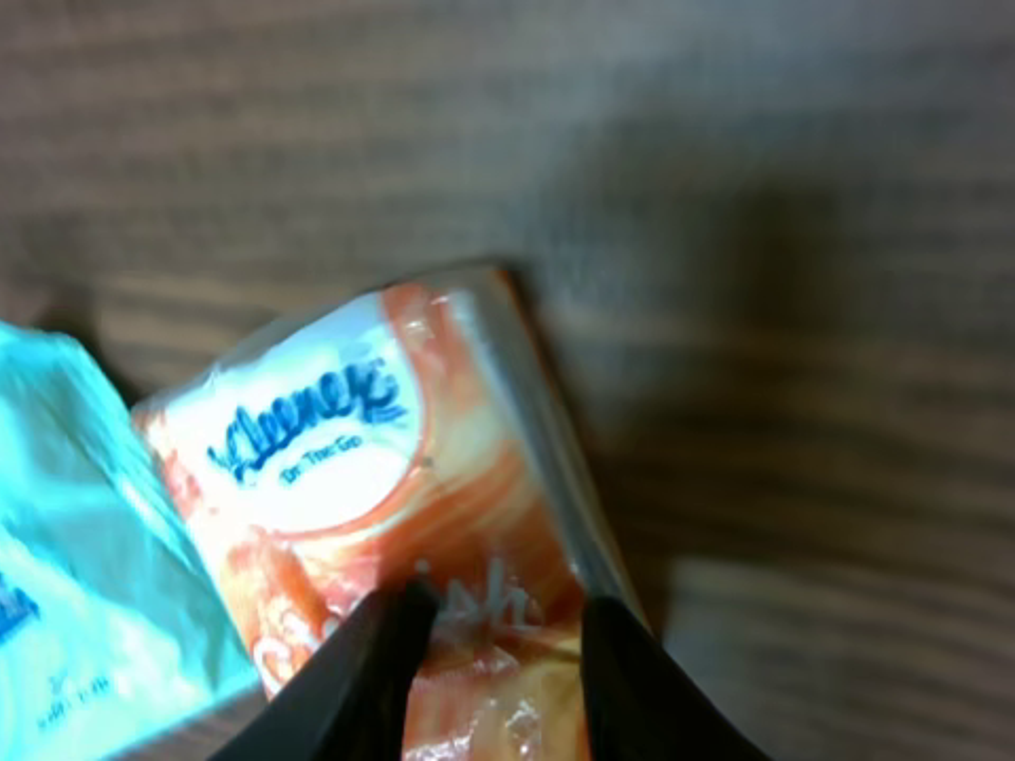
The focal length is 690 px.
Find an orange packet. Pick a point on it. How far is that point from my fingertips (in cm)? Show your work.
Where the fingertips would meet: at (500, 629), depth ≈ 9.5 cm
Orange packet: at (364, 447), depth ≈ 9.0 cm
Forward = object depth − fingertip depth = 9.0 − 9.5 = -0.5 cm
Right of the fingertips ≈ -1.8 cm
Down from the fingertips ≈ -2.6 cm
Distance = √(forward² + right² + down²) = √((-0.5)² + (-1.8)² + (-2.6)²) = 3.2 cm
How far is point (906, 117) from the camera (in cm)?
8.8
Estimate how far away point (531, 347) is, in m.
0.103
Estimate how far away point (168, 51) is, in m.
0.108
